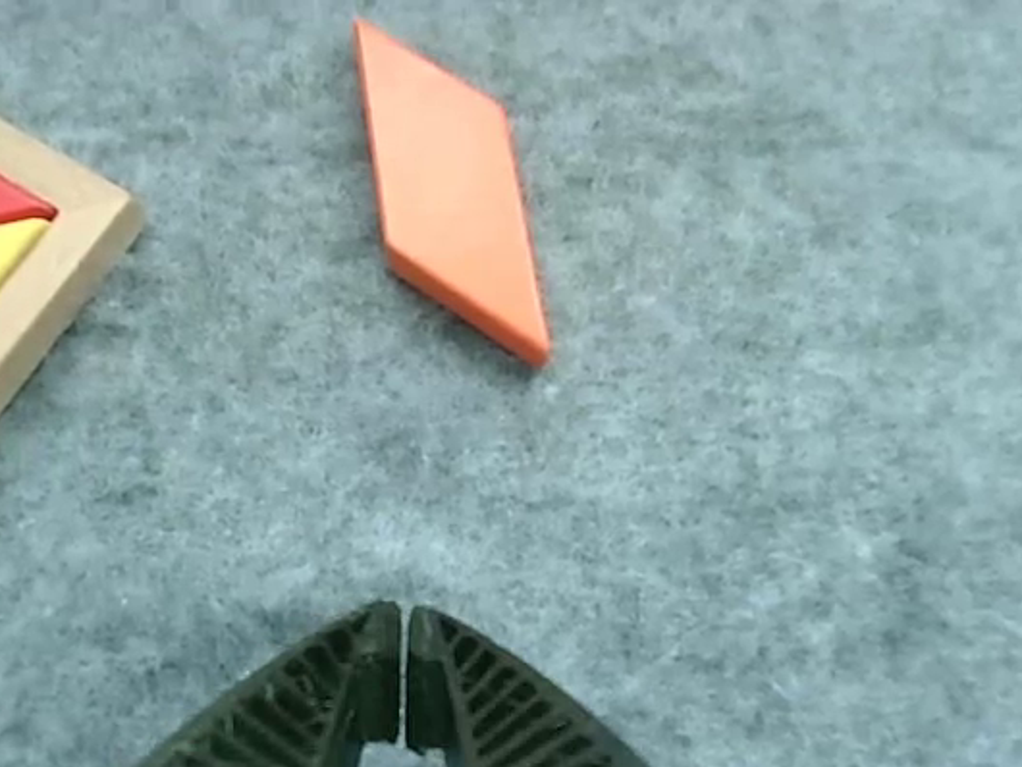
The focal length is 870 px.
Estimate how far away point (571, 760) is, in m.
0.094
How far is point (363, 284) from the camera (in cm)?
16.0
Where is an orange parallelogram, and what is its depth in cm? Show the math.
Position in the image: (457, 239)
Opposite edges: (379, 205), (519, 179)
Apparent size = √((519 − 379)² + (205 − 179)²) = 142 px
Physical size ≈ 2.6 cm
Distance from the camera = focal length × physical size ÷ apparent size = 870 × 2.6 ÷ 142 = 15.9 cm
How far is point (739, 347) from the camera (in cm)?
15.5
